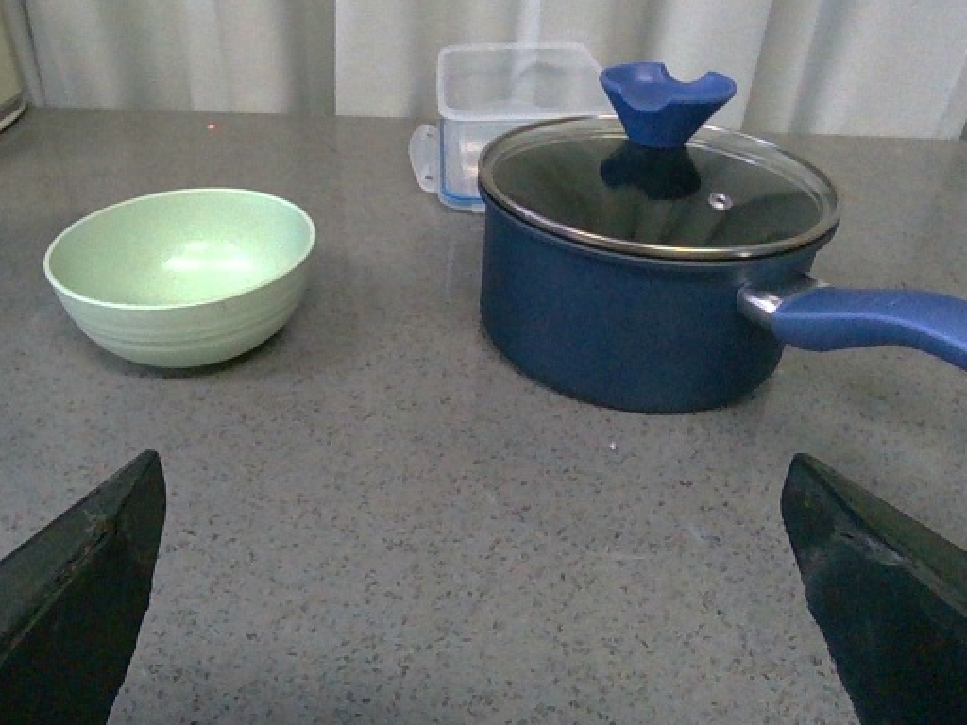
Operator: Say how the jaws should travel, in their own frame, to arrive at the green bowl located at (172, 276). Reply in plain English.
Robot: Measured from the fingertips in the gripper's own frame, the green bowl located at (172, 276) lies 13.7 cm left, 13.2 cm down and 30.3 cm forward.
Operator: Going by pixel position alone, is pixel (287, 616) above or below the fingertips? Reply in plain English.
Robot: In the shot, pixel (287, 616) is below the fingertips.
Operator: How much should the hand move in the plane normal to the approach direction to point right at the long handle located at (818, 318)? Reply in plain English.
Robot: Move the gripper 14.7 cm right and 7.3 cm down.
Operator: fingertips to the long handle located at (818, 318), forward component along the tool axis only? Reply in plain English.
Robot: It's 16.2 cm.
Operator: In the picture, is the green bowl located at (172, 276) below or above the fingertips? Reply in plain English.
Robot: The green bowl located at (172, 276) appears above the fingertips in the picture.
